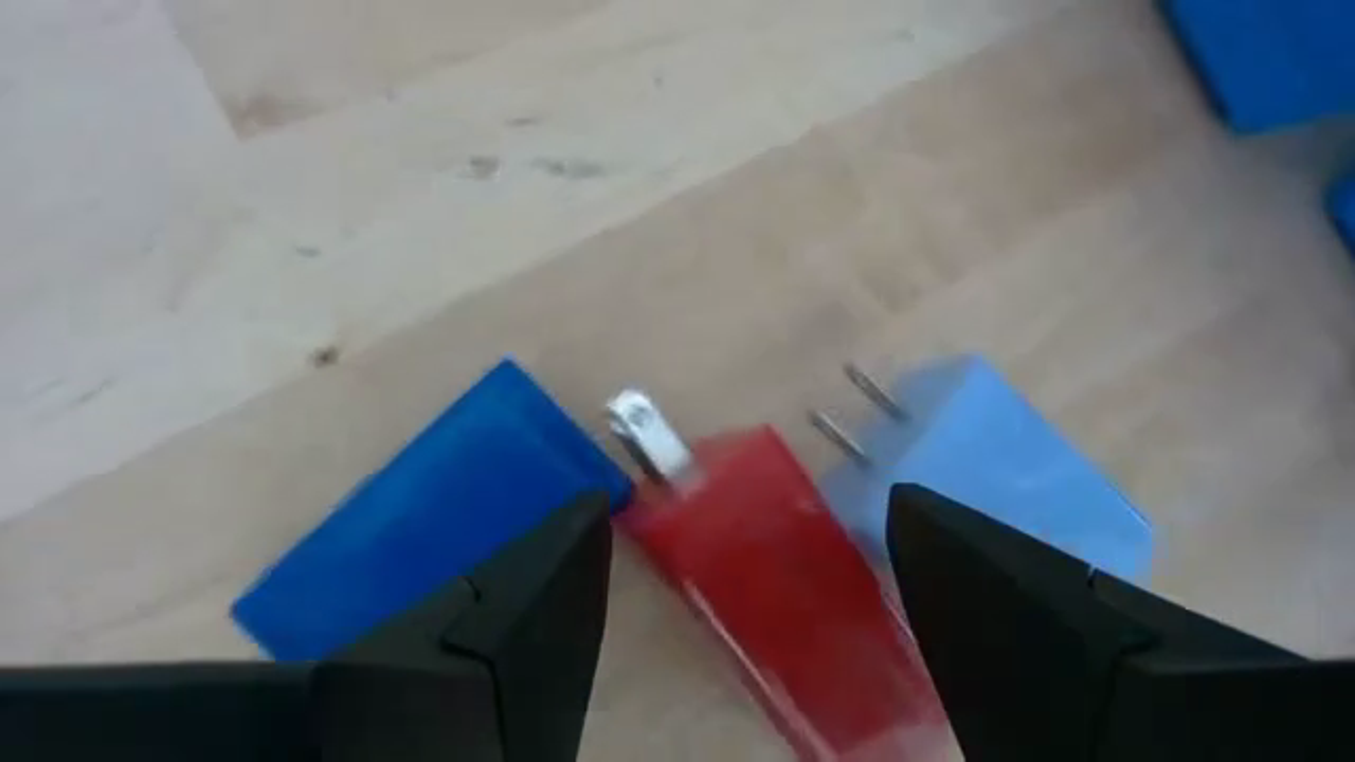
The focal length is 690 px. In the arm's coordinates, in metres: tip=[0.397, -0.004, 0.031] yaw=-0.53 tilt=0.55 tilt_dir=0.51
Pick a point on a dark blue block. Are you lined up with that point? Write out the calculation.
Dark blue block: at (413, 528)
Where the gripper would land: (745, 507)
Offset right in the image ≈ -0.050 m
Offset up in the image ≈ -0.003 m
Image right, in the arm's axes = (cos(yaw), sin(yaw)) = (cos(-0.53), sin(-0.53)) = (0.863, -0.506)
Image up, in the arm's axes = (-sin(yaw), cos(yaw)) = (0.506, 0.863)
Move = offset right × image right + offset up × image up = -0.050 × (0.863, -0.506) + (-0.003) × (0.506, 0.863) = (-0.045, 0.023) m
New position = tip + move = (0.397, -0.004) + (-0.045, 0.023) = (0.352, 0.019) m
Length of the move = √((-0.045)² + 0.023²) = 0.051 m
Lined up (within 0.02 m)? 0.051 ≥ 0.02, so no
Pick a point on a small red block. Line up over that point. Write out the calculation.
Small red block: at (765, 555)
Where the gripper would land: (745, 507)
Offset right in the image ≈ 0.004 m
Offset up in the image ≈ -0.007 m
Image right, in the arm's axes = (cos(yaw), sin(yaw)) = (cos(-0.53), sin(-0.53)) = (0.863, -0.506)
Image up, in the arm's axes = (-sin(yaw), cos(yaw)) = (0.506, 0.863)
Move = offset right × image right + offset up × image up = 0.004 × (0.863, -0.506) + (-0.007) × (0.506, 0.863) = (0.000, -0.008) m
New position = tip + move = (0.397, -0.004) + (0.000, -0.008) = (0.397, -0.012) m
Length of the move = √(0.000² + (-0.008)²) = 0.008 m
Lined up before the move (within 0.02 m)? 0.008 < 0.02, so yes
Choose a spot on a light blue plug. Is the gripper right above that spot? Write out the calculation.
Light blue plug: at (996, 458)
Where the gripper would land: (745, 507)
Offset right in the image ≈ 0.053 m
Offset up in the image ≈ 0.009 m
Image right, in the arm's axes = (cos(yaw), sin(yaw)) = (cos(-0.53), sin(-0.53)) = (0.863, -0.506)
Image up, in the arm's axes = (-sin(yaw), cos(yaw)) = (0.506, 0.863)
Move = offset right × image right + offset up × image up = 0.053 × (0.863, -0.506) + 0.009 × (0.506, 0.863) = (0.050, -0.019) m
New position = tip + move = (0.397, -0.004) + (0.050, -0.019) = (0.447, -0.023) m
Length of the move = √(0.050² + (-0.019)²) = 0.053 m
Lined up (within 0.02 m)? 0.053 ≥ 0.02, so no
